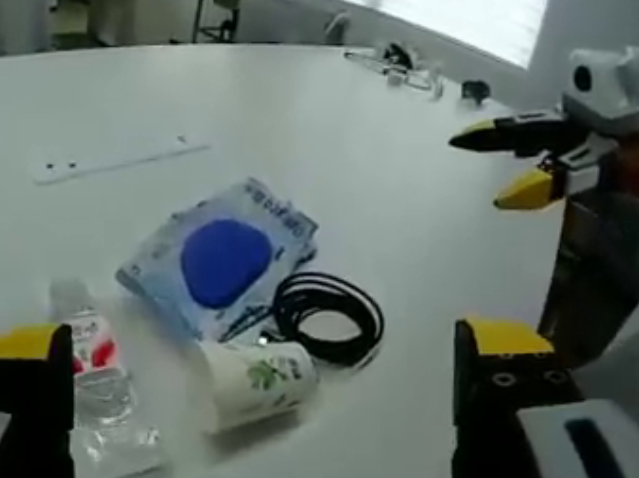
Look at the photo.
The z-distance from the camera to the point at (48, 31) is 893 millimeters.
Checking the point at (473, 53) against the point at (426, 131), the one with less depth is the point at (426, 131).
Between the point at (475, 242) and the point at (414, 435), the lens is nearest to the point at (414, 435).
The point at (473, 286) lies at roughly 526 millimeters from the camera.
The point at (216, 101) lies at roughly 798 millimeters from the camera.
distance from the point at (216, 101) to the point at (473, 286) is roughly 629 millimeters
